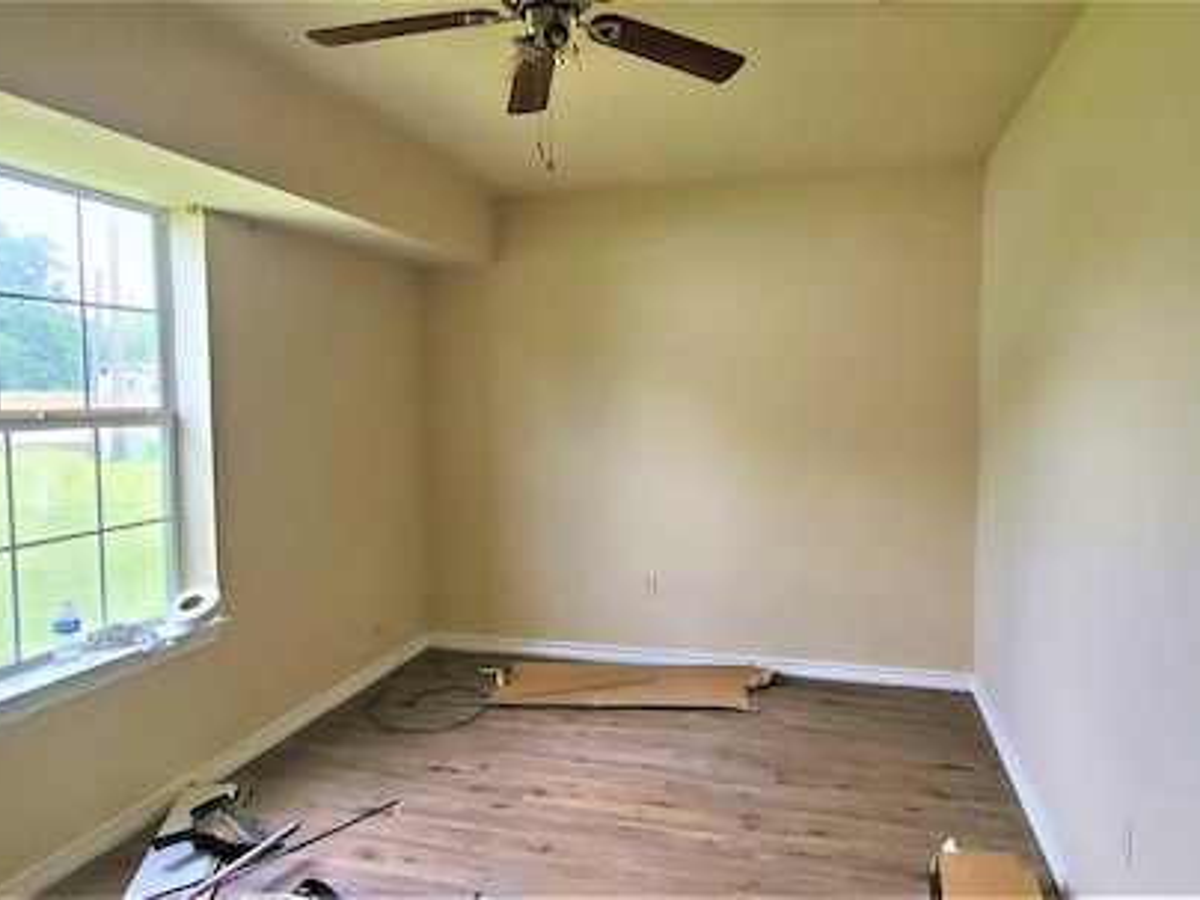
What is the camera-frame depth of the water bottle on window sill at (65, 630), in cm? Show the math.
Edge pixels: (65, 598), (68, 662)
Real size across the view ≈ 20.7 cm
Size in the image = √((68 - 65)² + (662 - 598)²) = 64 px
Focal length ≈ 710 px
Depth = focal length · real size / size in the image = 710 · 20.7 / 64 = 229.6 cm
